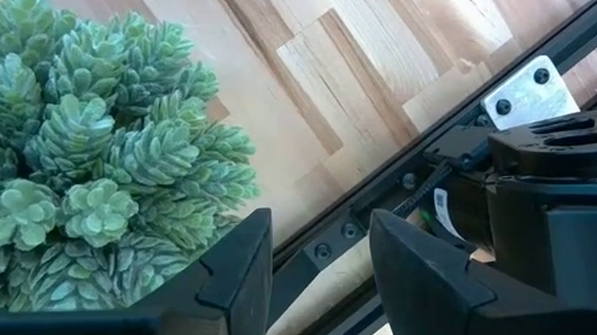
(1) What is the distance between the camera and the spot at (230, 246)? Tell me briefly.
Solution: Somewhere near 79 mm.
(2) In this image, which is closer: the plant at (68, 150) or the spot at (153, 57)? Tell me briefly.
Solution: The closer one is the plant at (68, 150).
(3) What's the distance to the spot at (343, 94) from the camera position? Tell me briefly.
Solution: Estimated at 241 mm.
